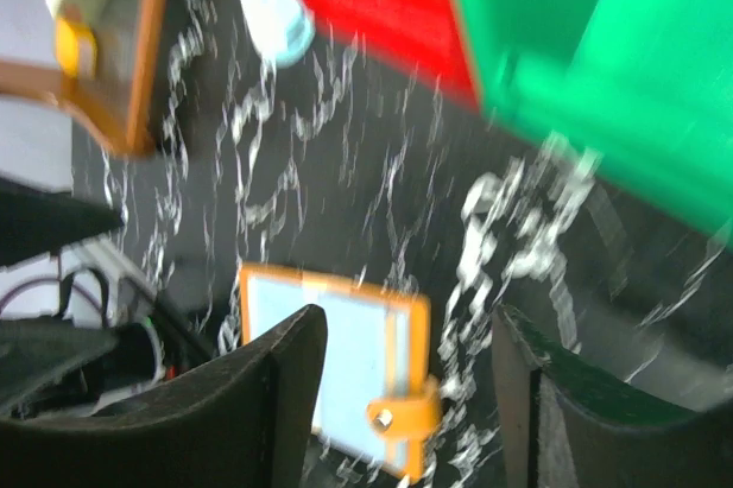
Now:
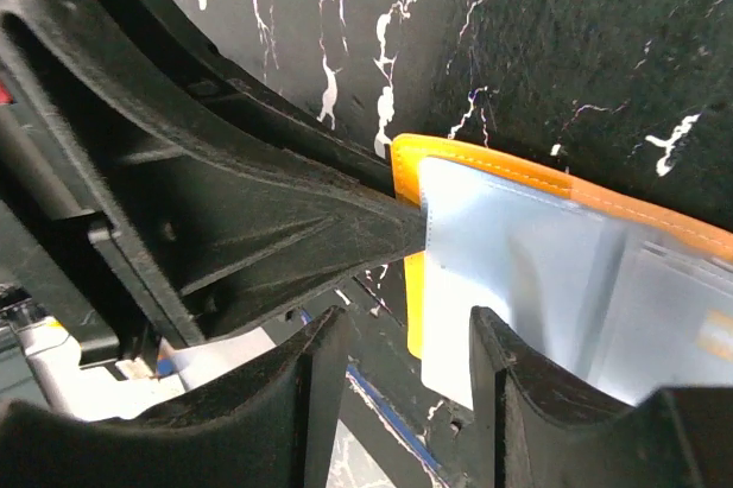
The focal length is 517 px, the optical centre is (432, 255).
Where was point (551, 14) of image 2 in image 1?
[320, 237]
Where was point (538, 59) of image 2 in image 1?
[318, 254]
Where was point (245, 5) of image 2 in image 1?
[200, 232]
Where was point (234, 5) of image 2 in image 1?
[194, 232]
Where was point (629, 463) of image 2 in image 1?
on the gripper
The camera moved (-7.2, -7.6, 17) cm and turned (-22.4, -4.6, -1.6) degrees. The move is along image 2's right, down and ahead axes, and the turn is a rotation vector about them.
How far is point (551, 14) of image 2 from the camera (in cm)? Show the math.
In image 1: (320, 237)
Lens distortion: small
Corrected for the turn = (320, 237) rotated by (22.4, 4.6, 1.6) degrees = (358, 19)
Parallax in x = 358 - 551 = -193 px
Pixels from centre = 358 - 432 = -74 px
Depth = (focal length * move right - pixels from centre * move ahead) / parallax = (517 * (-7.2) - (-74) * 17) / (-193) = (-3722.4 - (-1258)) / (-193) = -2464.4 / (-193) = 12.8 cm
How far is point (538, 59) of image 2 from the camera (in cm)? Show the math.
In image 1: (318, 254)
Lens distortion: small
Corrected for the turn = (318, 254) rotated by (22.4, 4.6, 1.6) degrees = (357, 39)
Parallax in x = 357 - 538 = -181 px
Pixels from centre = 357 - 432 = -75 px
Depth = (focal length * move right - pixels from centre * move ahead) / parallax = (517 * (-7.2) - (-75) * 17) / (-181) = (-3722.4 - (-1275)) / (-181) = -2447.4 / (-181) = 13.5 cm
